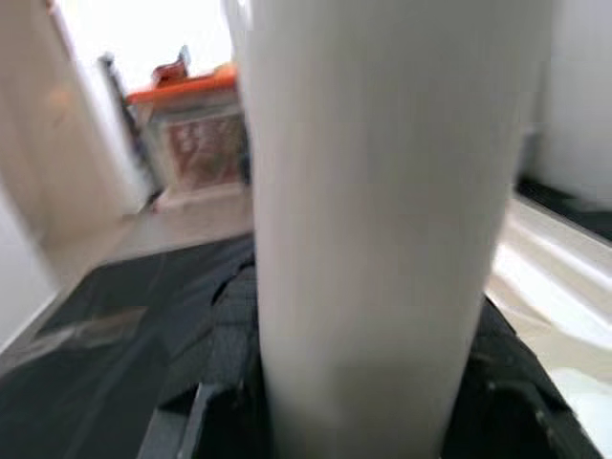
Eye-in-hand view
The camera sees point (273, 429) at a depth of 6.2 centimetres.
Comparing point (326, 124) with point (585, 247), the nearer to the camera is point (326, 124).
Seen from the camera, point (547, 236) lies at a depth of 43.2 centimetres.
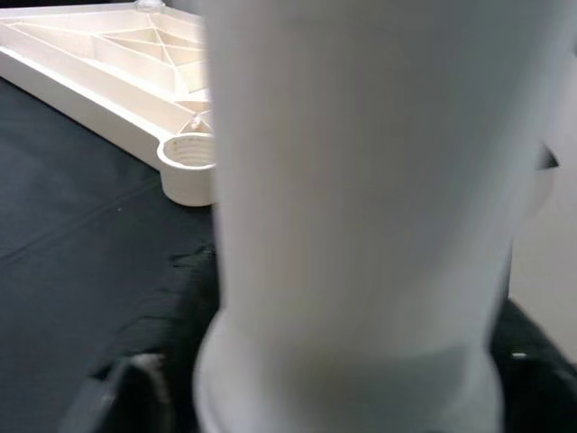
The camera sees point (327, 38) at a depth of 4.6 centimetres.
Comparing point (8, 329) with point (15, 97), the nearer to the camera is point (8, 329).
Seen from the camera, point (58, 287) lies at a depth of 20.7 centimetres.
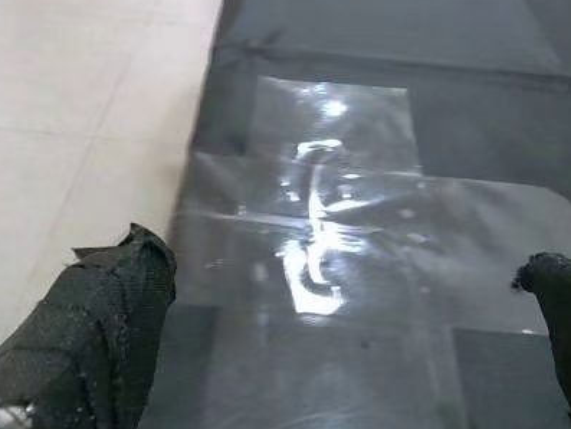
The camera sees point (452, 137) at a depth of 23.1 centimetres.
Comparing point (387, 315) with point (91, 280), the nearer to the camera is point (91, 280).
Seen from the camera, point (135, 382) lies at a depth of 8.5 centimetres.
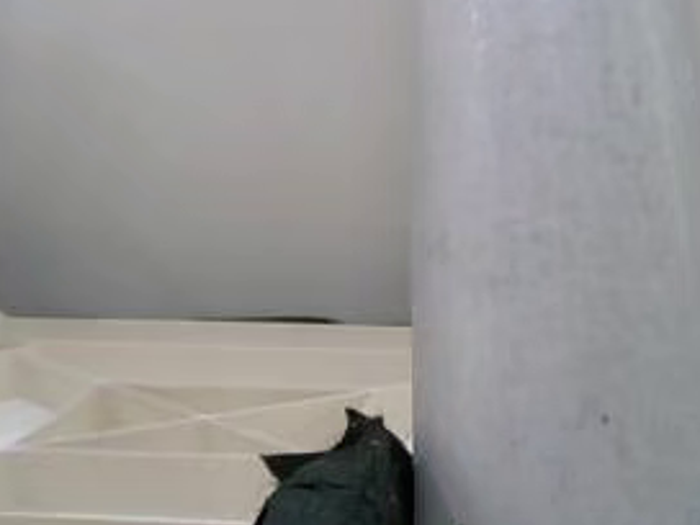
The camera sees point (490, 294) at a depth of 8.8 centimetres.
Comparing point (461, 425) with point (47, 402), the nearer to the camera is point (461, 425).
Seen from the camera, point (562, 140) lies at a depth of 9.0 centimetres.
